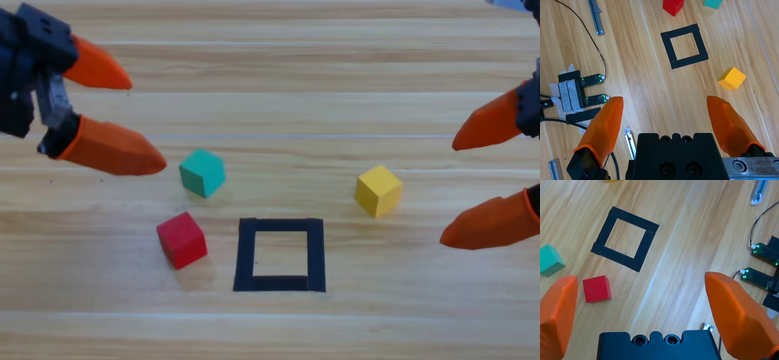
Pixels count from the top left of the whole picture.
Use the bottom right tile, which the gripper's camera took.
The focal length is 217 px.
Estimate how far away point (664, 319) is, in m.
0.391
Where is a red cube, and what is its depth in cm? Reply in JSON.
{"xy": [596, 288], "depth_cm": 36.8}
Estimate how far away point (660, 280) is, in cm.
40.4
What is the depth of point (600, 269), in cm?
41.4
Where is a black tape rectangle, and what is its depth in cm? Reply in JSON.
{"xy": [624, 237], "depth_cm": 42.3}
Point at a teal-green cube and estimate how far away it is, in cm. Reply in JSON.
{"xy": [547, 258], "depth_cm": 38.1}
